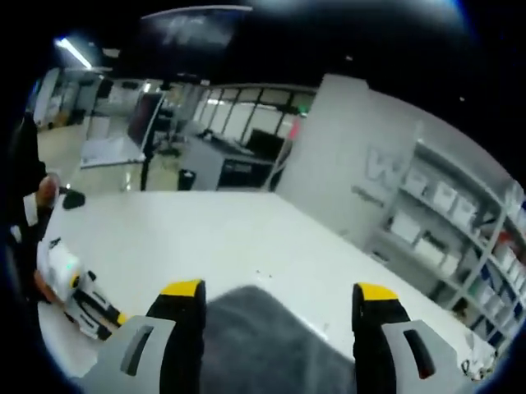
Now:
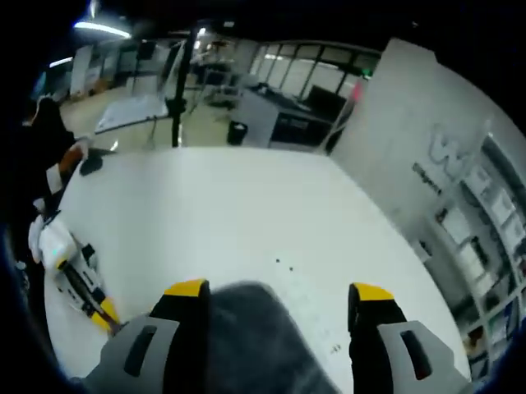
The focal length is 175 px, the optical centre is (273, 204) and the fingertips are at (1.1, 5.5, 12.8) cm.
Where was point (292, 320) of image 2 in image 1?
[288, 309]
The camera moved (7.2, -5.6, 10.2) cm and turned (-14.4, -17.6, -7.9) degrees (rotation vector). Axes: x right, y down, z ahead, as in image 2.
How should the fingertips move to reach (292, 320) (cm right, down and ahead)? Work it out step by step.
Same point in image 1: (288, 309)
Lens distortion: too large to triangulate
Depth by eye: about 25.5 cm
Right of the camera: about 3.3 cm
Down from the camera: about 20.3 cm
From the fingertips = (right, down, depth) - fingertips = (3.3, 20.3, 25.5) - (1.1, 5.5, 12.8) = (2.2, 14.8, 12.7) cm
Between the fingers? no
